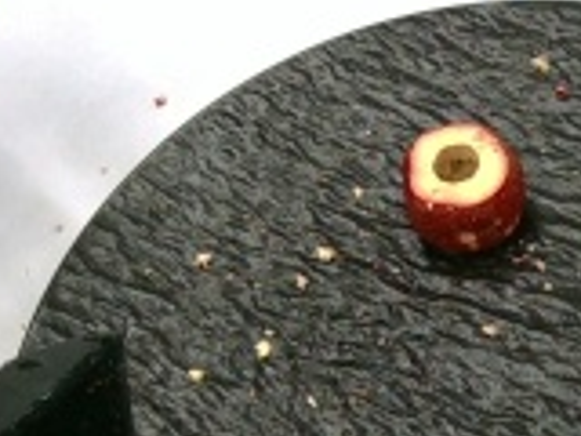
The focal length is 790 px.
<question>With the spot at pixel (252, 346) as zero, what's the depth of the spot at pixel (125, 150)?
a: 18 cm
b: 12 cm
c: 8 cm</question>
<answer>c</answer>
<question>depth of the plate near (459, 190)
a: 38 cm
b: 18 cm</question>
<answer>b</answer>
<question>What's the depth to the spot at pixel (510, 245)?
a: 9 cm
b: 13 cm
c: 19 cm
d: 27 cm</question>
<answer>c</answer>
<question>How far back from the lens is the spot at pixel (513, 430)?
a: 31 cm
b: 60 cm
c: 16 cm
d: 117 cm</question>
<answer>c</answer>
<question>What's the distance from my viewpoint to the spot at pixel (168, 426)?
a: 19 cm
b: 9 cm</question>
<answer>a</answer>
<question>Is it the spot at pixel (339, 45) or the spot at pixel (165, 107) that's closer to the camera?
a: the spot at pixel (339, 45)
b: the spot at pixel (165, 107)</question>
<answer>a</answer>
